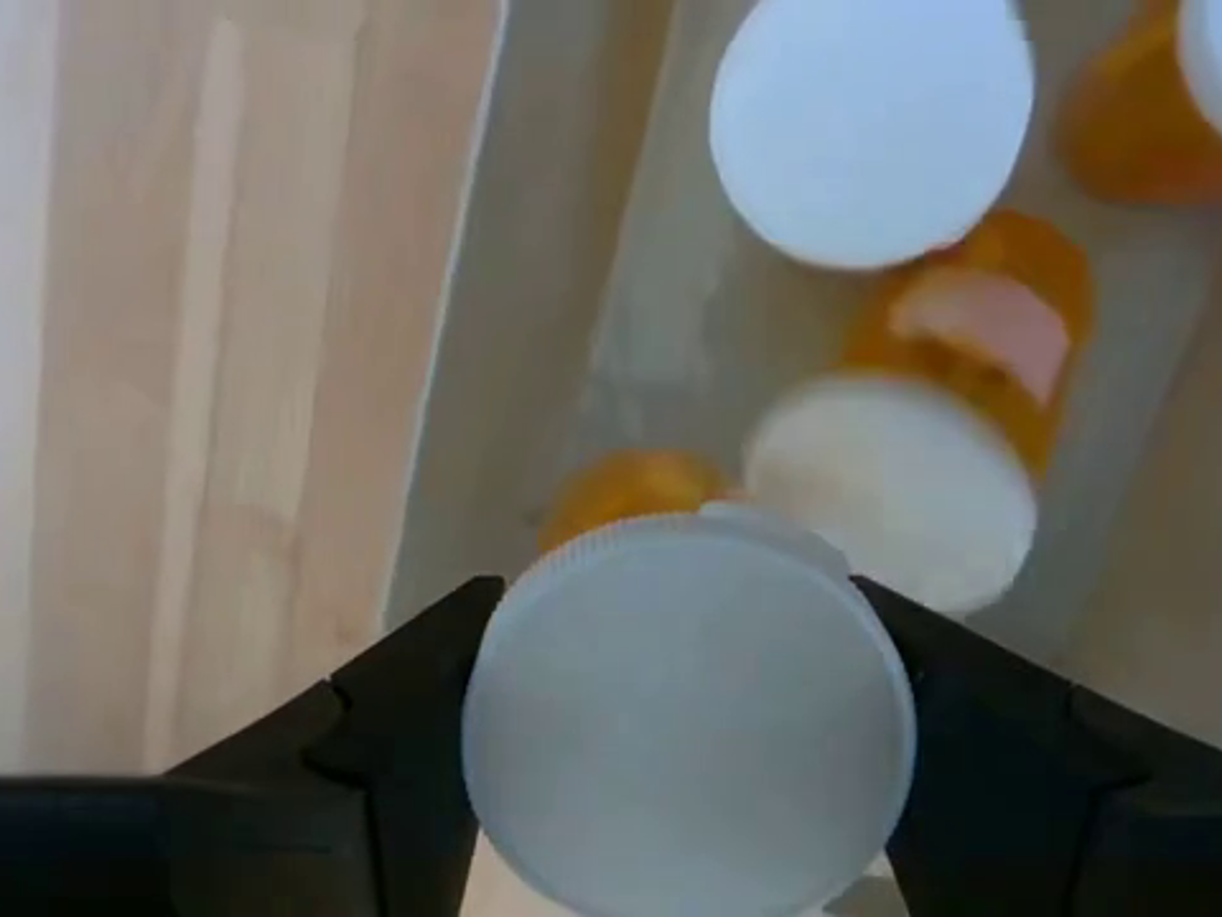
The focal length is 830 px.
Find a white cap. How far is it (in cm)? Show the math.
Position in the image: (871, 100)
Edge pixels: (711, 135), (1024, 135)
Size in pixels = 1024 - 711 = 313 px
Physical size ≈ 4.9 cm
Distance = focal length × physical size / size in pixels = 830 × 4.9 / 313 = 13.0 cm
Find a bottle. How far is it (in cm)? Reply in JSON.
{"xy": [1215, 110], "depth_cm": 11.8}
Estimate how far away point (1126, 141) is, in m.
0.155
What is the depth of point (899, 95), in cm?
13.0
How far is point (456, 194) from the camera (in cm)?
21.3
